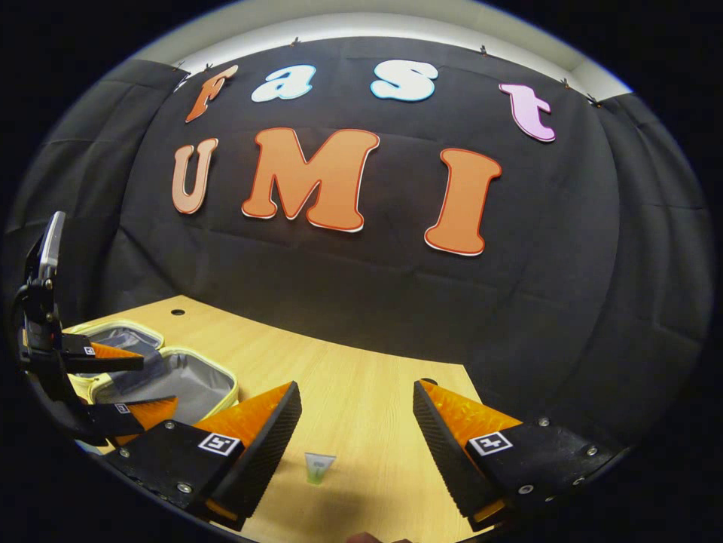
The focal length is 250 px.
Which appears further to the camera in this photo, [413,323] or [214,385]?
[413,323]

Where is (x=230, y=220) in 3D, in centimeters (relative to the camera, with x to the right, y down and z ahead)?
(-40.7, -18.3, 66.1)

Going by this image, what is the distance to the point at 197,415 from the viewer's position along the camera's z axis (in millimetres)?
280

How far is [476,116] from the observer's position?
472mm

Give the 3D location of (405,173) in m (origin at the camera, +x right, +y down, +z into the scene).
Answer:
(0.111, -0.276, 0.553)

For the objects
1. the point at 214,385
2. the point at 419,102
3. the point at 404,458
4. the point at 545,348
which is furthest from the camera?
the point at 545,348

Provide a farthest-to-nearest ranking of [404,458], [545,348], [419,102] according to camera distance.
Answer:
[545,348]
[419,102]
[404,458]

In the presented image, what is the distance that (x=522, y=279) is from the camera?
1.838 ft

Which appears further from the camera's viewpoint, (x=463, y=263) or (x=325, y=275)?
(x=325, y=275)

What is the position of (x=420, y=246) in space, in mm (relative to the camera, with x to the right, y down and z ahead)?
(148, -70, 593)

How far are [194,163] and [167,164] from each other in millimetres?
208

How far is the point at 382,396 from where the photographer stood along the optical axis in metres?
0.479

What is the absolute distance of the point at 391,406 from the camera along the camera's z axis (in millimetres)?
445

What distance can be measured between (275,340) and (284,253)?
29.0 centimetres

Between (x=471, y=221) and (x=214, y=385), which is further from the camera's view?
(x=471, y=221)

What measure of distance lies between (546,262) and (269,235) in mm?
793

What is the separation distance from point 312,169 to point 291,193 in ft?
0.305

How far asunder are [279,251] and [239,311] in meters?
0.295

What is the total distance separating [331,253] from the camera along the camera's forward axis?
2.083 feet

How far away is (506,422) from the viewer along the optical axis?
0.248ft

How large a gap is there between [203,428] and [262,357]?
53.8cm

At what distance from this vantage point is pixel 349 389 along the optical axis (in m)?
0.490

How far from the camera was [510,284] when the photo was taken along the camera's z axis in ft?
1.873
